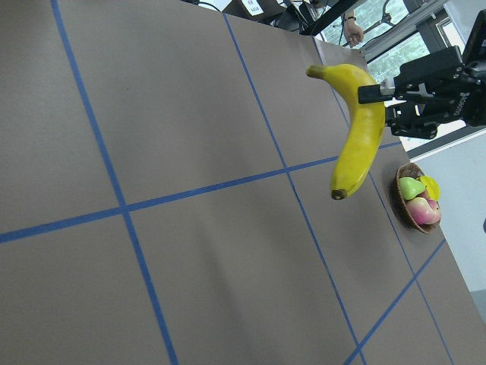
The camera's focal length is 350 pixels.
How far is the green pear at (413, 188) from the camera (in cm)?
107.8
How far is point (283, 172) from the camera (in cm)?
75.4
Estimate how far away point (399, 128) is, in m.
0.414
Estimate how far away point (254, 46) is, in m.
0.854
